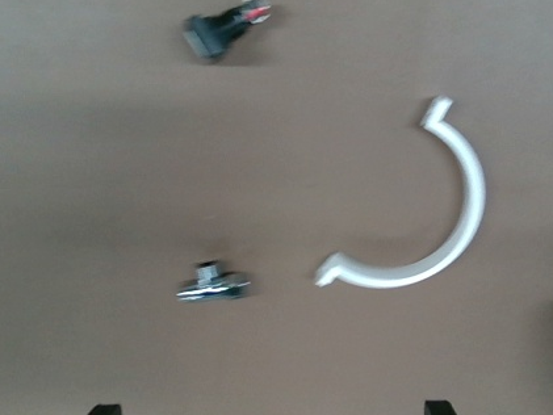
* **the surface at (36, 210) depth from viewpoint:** 49.5 cm
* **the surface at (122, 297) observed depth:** 51.3 cm
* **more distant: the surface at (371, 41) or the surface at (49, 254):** The surface at (49, 254)
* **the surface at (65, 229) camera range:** 49.7 cm
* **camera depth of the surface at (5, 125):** 47.3 cm
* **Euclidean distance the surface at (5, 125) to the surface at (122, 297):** 19.1 cm
